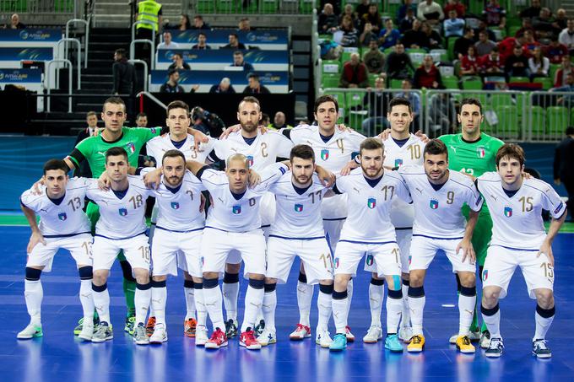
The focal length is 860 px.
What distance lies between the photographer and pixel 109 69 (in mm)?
21281

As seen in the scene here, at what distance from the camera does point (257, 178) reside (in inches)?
314

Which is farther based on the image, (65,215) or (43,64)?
(43,64)

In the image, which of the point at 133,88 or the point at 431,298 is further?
the point at 133,88

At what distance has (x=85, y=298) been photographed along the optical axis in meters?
8.21

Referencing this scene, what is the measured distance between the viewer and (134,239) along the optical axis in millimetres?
8297

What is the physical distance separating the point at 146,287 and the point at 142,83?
12250 mm

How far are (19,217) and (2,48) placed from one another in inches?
236

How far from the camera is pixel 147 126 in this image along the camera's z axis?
680 inches

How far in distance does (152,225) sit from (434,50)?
516 inches

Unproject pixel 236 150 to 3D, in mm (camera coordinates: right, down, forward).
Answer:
(-513, -414, 8734)

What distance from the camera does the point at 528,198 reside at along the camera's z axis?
7.78 metres

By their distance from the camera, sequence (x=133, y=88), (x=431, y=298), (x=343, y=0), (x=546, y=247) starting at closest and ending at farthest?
(x=546, y=247) < (x=431, y=298) < (x=133, y=88) < (x=343, y=0)

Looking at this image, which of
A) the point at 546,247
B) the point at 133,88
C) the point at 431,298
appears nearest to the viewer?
the point at 546,247

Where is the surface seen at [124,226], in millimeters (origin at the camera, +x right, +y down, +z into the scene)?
(-1579, 344, 8312)

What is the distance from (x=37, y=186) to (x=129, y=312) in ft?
5.12

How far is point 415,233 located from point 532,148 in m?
9.96

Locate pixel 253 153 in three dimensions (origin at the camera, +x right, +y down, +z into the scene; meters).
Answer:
(-0.34, -0.38, 8.70)

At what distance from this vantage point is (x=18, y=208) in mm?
18438

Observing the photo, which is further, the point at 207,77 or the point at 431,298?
the point at 207,77

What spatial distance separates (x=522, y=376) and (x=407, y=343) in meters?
1.36

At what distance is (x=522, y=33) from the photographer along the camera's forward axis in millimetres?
20703

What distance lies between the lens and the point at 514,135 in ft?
56.0
